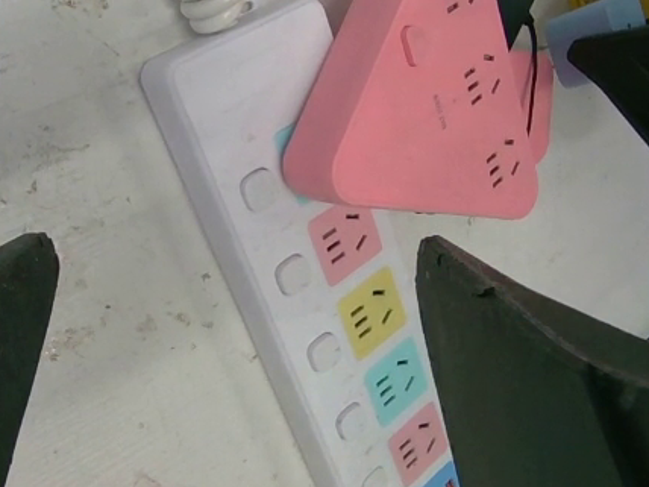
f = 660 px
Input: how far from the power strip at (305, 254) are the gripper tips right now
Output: Looks like 135 millimeters.
